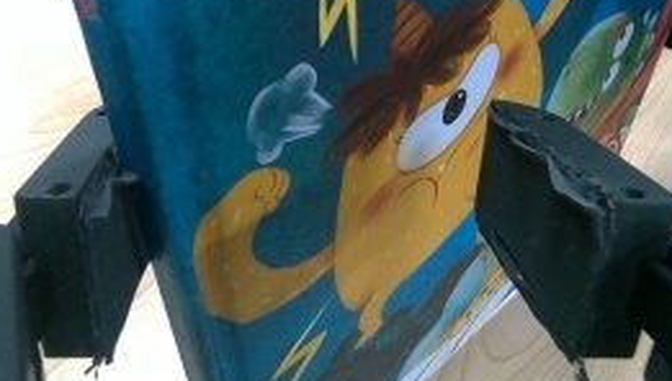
(1) distance the cover at 359,96 and the spot at pixel 366,214
Give it in inches. Digits only.
Solution: 1
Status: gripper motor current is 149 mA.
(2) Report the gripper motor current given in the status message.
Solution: 149 mA
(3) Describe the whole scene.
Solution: A children's book with a dark blue-green cover stands between two black gripper fingers. The cover shows an orange cartoon creature with one big eye, brown hair and a frown, along with yellow lightning bolts and part of a green character. A light wood-like surface is visible behind and below it.
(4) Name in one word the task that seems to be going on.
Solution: Grasping
(5) Is the spot at pixel 325,315 more in the foreground than the spot at pixel 330,63? Reply YES or NO.
Solution: NO
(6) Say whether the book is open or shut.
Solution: The book looks shut.
